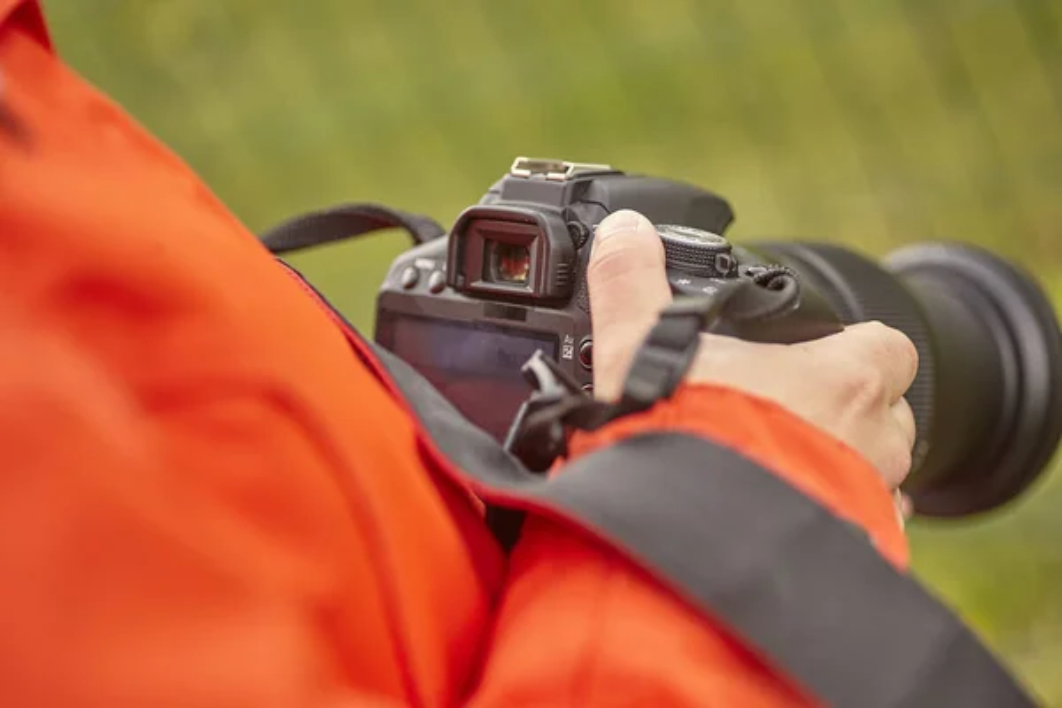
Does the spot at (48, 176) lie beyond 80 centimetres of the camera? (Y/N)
N.
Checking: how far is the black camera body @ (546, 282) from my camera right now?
Roughly 47.3 centimetres.
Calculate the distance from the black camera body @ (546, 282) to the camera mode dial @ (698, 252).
Roughly 4.7 centimetres.
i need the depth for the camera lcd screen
Roughly 50.2 centimetres.
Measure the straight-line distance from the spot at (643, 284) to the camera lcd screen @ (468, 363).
Roughly 9.1 centimetres.
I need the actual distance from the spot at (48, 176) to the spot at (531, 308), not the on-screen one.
Roughly 16.0 centimetres.
